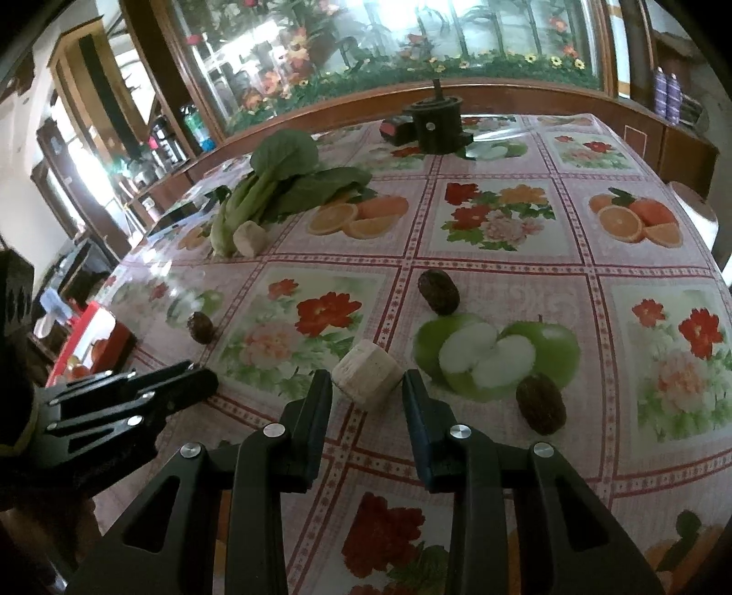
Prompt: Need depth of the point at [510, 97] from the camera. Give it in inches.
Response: approx. 27.2 inches

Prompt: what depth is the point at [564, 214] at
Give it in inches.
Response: approx. 6.4 inches

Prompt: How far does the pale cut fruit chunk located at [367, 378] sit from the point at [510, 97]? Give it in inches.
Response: approx. 43.0 inches

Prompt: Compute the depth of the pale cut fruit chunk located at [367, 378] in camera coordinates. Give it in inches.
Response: approx. 4.4 inches

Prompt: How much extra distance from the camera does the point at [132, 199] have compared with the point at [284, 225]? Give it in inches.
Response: approx. 43.0 inches

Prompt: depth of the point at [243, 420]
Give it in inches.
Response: approx. 5.5 inches

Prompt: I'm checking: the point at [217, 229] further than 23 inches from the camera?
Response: no

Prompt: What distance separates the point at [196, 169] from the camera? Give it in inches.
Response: approx. 46.0 inches

